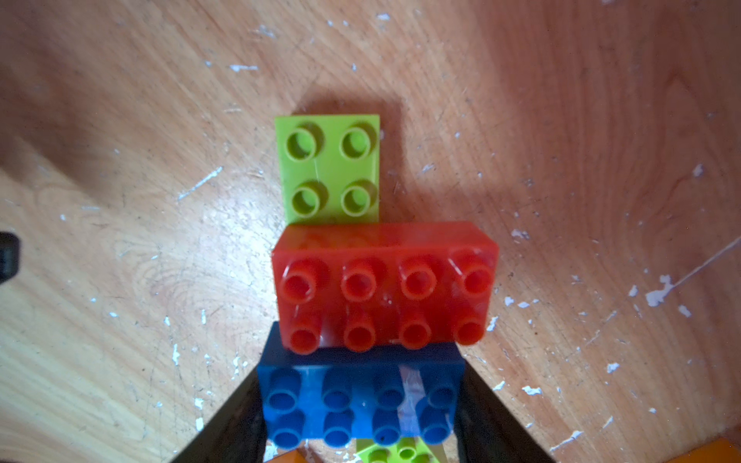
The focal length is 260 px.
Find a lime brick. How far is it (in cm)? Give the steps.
Location: (328, 147)
Edge pixels: (280, 170), (378, 169)
Apparent size = √((378 - 280)² + (170 - 169)²) = 98 px
Real size ≈ 3.1 cm
Distance = focal length × real size / apparent size = 260 × 3.1 / 98 = 8.2 cm
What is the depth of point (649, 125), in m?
0.102
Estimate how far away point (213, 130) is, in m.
0.095
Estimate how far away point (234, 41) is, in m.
0.087
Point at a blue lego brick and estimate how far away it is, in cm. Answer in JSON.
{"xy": [338, 394], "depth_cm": 8.0}
